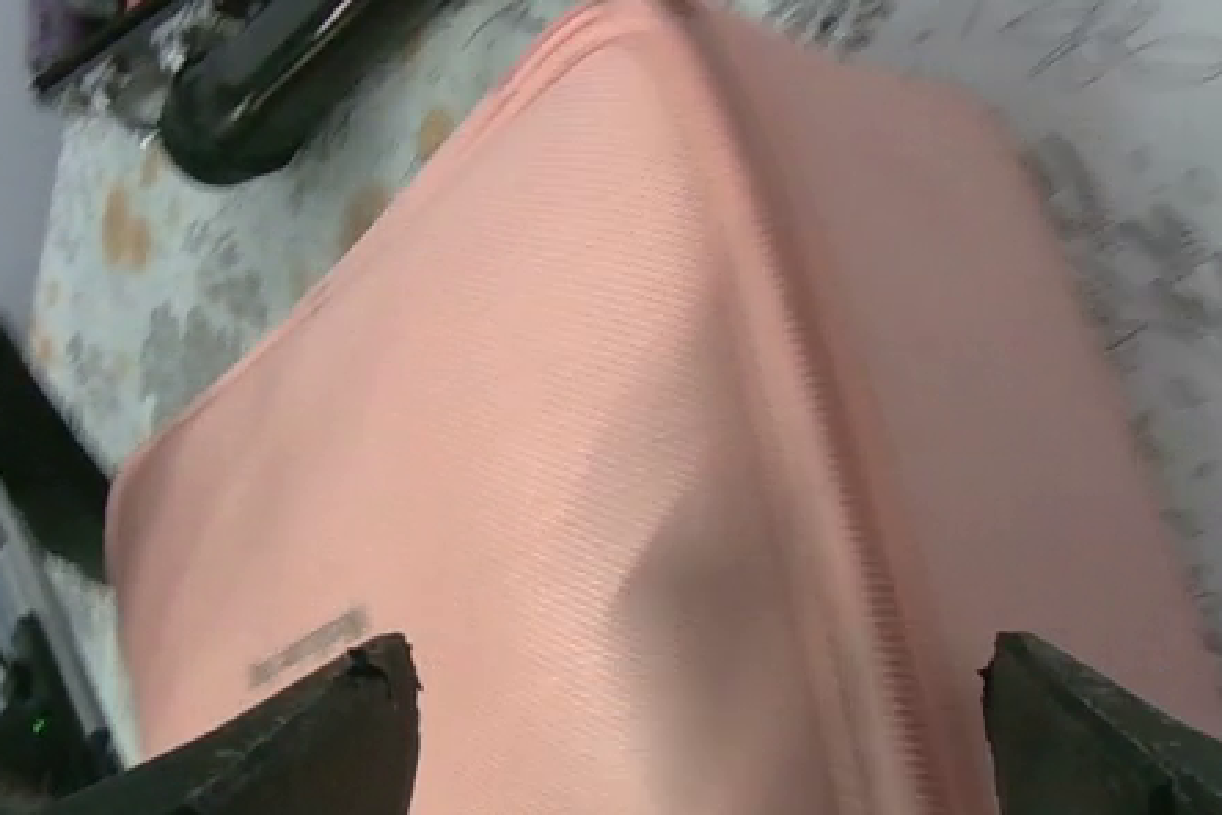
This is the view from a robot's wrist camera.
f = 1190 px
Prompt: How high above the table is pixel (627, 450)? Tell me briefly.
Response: Its height is 98 mm.

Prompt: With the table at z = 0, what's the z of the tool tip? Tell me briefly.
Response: The drop is 108 mm.

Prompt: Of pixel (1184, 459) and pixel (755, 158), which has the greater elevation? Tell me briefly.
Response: Pixel (755, 158) is higher.

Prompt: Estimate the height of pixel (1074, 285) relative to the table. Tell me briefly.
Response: It's 0 mm up.

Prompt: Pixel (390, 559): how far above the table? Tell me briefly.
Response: It's 100 mm up.

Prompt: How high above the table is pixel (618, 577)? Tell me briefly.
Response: It's 99 mm up.

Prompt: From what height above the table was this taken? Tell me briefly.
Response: The camera is at 211 mm.

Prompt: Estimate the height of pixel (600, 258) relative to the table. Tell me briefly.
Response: Its height is 96 mm.

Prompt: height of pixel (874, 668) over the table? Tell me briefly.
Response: Its height is 92 mm.

